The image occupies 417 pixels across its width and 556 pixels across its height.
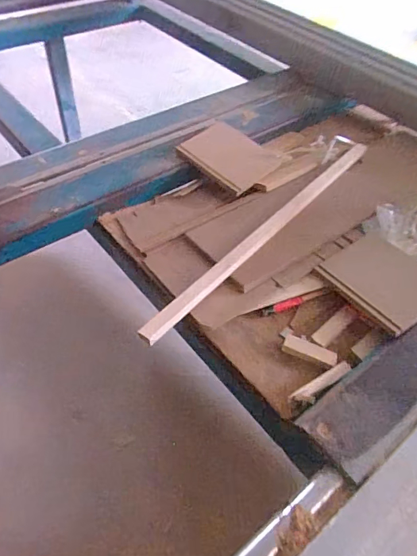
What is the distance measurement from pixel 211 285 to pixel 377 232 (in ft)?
0.77

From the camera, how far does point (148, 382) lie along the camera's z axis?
1.28 metres

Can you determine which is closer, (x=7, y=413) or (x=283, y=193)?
(x=283, y=193)

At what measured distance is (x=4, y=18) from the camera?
1041 mm

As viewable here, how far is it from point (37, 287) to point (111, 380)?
44.6 centimetres

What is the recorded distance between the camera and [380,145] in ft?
2.30

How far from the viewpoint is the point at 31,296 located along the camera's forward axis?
147.8 cm

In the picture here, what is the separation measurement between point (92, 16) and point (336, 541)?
1.21m

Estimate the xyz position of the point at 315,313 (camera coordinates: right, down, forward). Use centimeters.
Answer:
(12.4, 4.1, 49.3)

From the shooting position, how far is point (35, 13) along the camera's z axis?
3.526ft

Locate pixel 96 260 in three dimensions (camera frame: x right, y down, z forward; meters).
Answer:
(-0.388, -0.061, 1.479)

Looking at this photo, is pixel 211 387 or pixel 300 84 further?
pixel 211 387

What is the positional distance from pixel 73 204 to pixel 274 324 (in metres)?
0.30

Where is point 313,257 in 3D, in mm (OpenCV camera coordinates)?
(131, -25, 528)

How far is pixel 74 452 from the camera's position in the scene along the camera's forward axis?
1.19 meters

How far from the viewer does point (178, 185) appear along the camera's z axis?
24.63 inches

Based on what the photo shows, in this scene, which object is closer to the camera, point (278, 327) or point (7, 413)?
point (278, 327)

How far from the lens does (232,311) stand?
0.48 metres

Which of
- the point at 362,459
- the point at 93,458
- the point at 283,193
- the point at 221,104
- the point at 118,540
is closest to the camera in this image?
the point at 362,459

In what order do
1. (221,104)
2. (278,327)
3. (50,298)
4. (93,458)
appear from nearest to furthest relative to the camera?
1. (278,327)
2. (221,104)
3. (93,458)
4. (50,298)

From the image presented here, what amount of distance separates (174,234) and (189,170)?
0.403 ft

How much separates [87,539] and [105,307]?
67.2 cm

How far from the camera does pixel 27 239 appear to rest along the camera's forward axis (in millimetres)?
515
